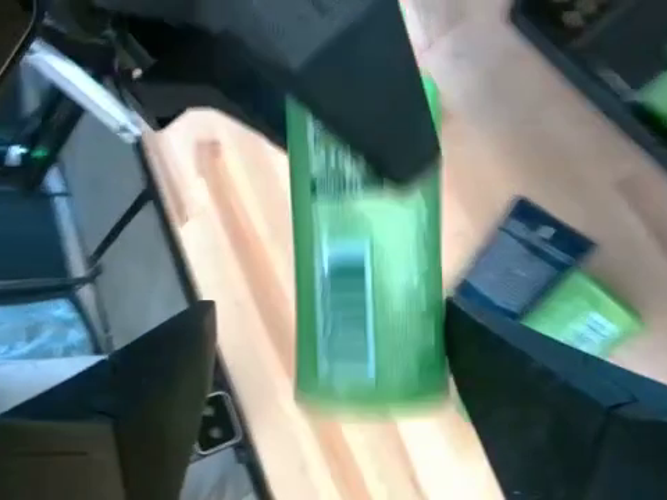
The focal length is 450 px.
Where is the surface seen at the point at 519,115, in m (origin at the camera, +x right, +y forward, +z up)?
(0.105, 0.266, 0.076)

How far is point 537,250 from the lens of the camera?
25.0 cm

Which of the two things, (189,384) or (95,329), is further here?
(95,329)

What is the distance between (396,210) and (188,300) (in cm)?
37.5

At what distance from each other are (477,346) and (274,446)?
1.060 ft

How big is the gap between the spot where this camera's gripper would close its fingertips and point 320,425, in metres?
0.26

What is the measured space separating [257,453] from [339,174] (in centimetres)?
34.4

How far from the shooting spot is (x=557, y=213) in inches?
10.02

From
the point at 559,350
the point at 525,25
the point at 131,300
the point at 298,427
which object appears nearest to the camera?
the point at 559,350

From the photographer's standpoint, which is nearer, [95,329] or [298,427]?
[298,427]

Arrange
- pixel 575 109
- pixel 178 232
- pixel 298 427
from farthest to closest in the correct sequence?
pixel 178 232 → pixel 298 427 → pixel 575 109

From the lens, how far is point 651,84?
0.21 meters

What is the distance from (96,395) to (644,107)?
0.808ft

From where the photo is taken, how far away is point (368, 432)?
32.0cm

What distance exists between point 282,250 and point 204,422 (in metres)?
0.15

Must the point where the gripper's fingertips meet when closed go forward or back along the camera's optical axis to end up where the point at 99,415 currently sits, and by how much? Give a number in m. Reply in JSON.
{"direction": "back", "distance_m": 0.054}

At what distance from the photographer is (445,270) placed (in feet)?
0.95

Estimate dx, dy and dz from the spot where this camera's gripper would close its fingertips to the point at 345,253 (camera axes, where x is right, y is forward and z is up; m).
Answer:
(0.001, -0.009, 0.018)

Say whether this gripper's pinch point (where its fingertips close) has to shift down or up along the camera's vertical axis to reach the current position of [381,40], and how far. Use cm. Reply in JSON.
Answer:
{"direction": "up", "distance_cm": 6.1}

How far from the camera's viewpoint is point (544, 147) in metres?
0.26

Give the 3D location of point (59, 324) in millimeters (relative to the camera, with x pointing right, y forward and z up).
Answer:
(-1366, 2133, -371)

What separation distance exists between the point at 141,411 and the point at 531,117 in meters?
0.26

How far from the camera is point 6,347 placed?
1921mm

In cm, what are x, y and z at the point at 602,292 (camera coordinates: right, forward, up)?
(12.4, 21.9, -2.0)

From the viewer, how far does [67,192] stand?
97.12 inches

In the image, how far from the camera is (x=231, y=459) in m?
0.38

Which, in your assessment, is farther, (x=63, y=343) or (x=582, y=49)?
(x=63, y=343)
